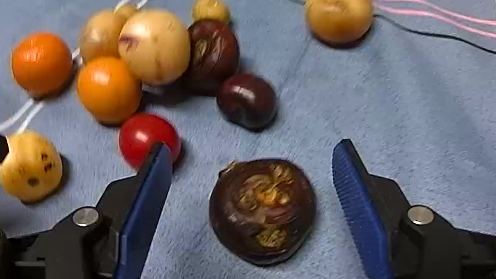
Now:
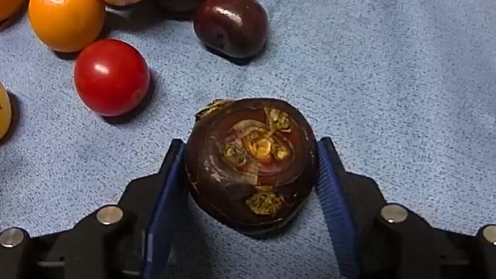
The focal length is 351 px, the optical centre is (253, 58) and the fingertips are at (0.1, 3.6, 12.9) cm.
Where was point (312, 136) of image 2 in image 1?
[310, 186]
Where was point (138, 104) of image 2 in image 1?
[171, 165]
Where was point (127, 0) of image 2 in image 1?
[161, 81]
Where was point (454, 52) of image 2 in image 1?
[437, 111]
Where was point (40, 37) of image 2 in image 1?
[88, 110]
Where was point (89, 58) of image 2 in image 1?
[131, 128]
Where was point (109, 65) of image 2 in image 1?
[147, 134]
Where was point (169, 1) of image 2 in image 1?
[195, 82]
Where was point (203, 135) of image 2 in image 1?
[222, 188]
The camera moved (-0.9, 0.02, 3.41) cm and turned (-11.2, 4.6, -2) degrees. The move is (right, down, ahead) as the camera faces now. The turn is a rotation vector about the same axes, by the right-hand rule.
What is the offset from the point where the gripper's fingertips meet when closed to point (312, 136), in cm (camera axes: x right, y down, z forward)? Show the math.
In image 1: (310, 186)
Lens distortion: small
With the camera's turn undone = (310, 186) rotated by (11.2, -4.6, 2) degrees = (276, 113)
Shift in x = 276 - 312 = -36 px
Pixels from centre = 276 - 253 = 23 px
Depth = (focal length * move right - pixels from centre * move ahead) / shift = (351 * (-0.9) - 23 * 3.41) / (-36) = (-315.9 - 78.43) / (-36) = -394.33 / (-36) = 11.0 cm
Right of the camera = (x - centre x) * depth / focal length = (312 - 253) * 11.0 / 351 = 1.8 cm
Down from the camera = (y - centre y) * depth / focal length = (136 - 58) * 11.0 / 351 = 2.4 cm
From the fingertips = (right, down, depth) - fingertips = (1.8, 2.4, 11.0) - (0.1, 3.6, 12.9) = (1.7, -1.2, -1.9) cm
Between the fingers? maybe
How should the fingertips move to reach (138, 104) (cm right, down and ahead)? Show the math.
In image 1: (171, 165)
Lens distortion: too large to triangulate
Estimated depth ~ 13.2 cm
Right of the camera ~ -4.6 cm
Down from the camera ~ 1.8 cm
From the fingertips = (right, down, depth) - fingertips = (-4.6, 1.8, 13.2) - (0.1, 3.6, 12.9) = (-4.7, -1.8, 0.3) cm
Between the fingers? maybe
